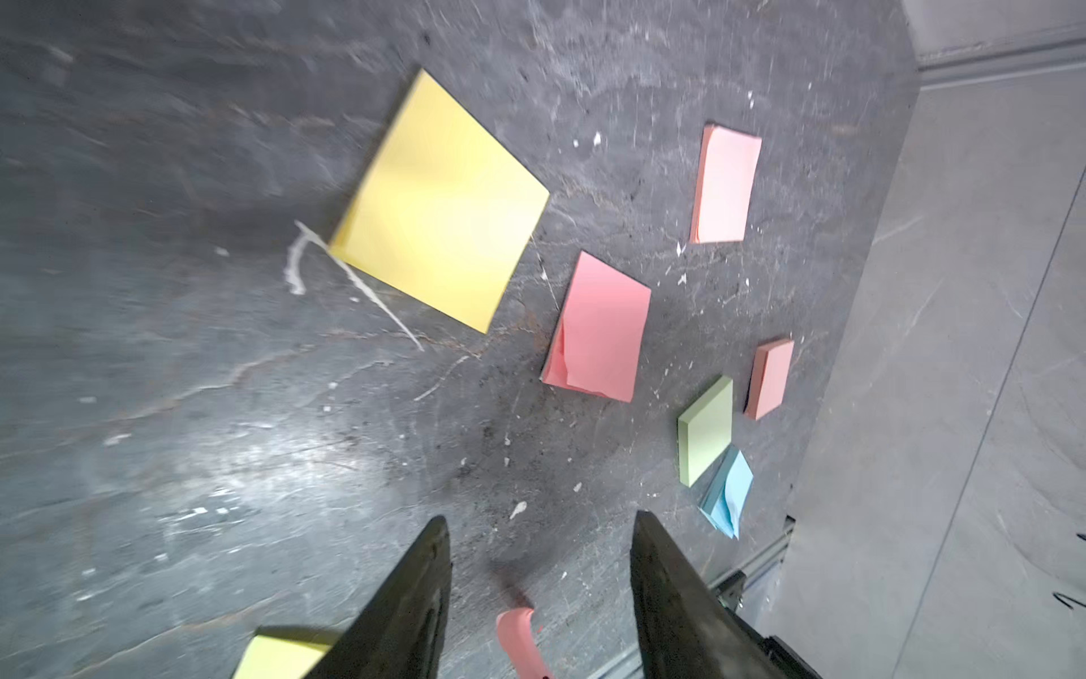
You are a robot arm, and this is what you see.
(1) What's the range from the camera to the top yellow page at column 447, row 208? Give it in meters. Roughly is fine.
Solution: Its depth is about 0.17m.
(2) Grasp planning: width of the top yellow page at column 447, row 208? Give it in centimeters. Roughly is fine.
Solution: 8cm or so.
